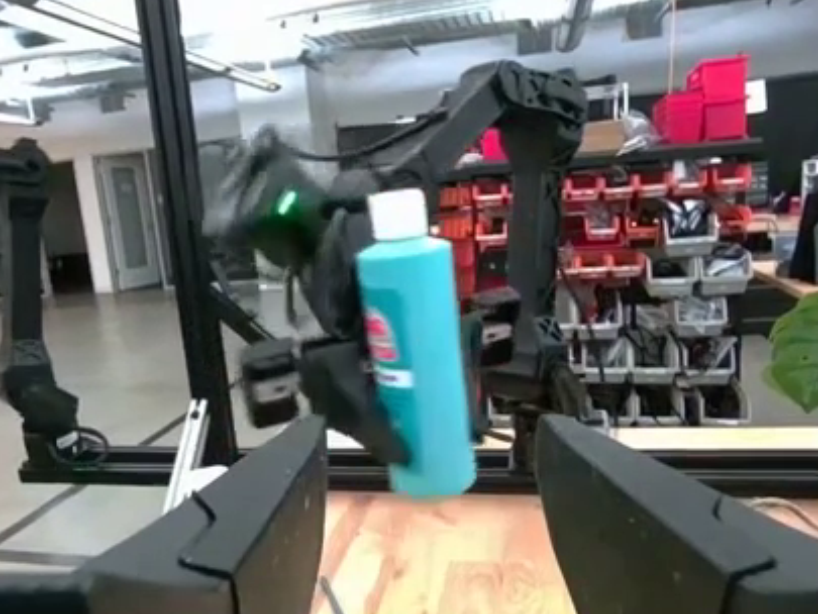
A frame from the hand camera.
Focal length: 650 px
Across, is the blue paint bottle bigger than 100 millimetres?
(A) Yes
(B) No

B

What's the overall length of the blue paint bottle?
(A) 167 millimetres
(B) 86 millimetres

A

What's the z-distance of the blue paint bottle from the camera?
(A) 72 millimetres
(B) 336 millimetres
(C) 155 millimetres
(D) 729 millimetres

B

